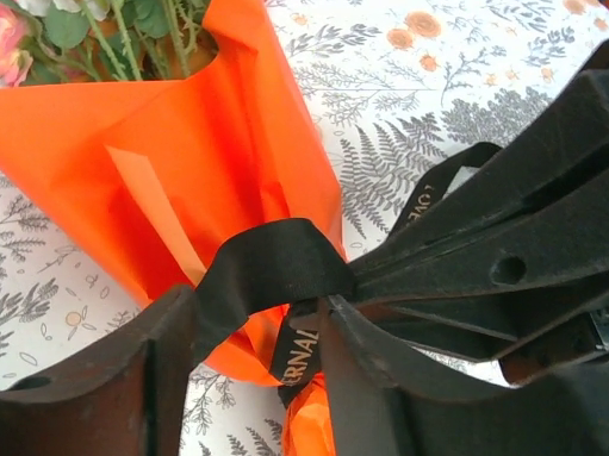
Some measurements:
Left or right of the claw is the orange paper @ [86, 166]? It's left for the orange paper @ [86, 166].
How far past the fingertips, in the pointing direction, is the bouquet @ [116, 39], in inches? About 9.6 inches.
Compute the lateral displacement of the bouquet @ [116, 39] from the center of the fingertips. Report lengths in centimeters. 10.2 centimeters to the left to line up with the bouquet @ [116, 39].
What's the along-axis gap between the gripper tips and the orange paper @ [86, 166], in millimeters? 121 millimeters more.
